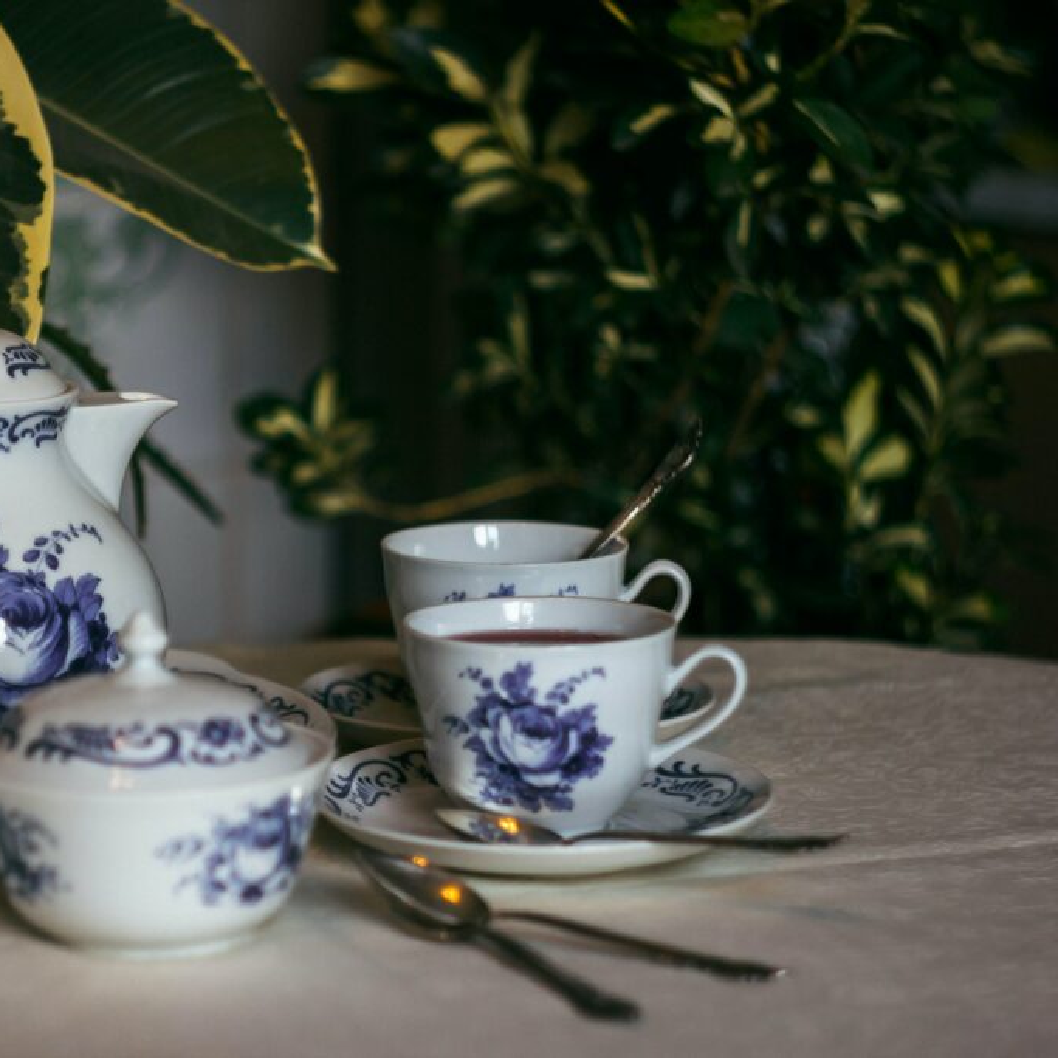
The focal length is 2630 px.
Input: Compute the real length of the white teacup at pixel (550, 704). Give it in cm.
Output: Roughly 10.2 cm
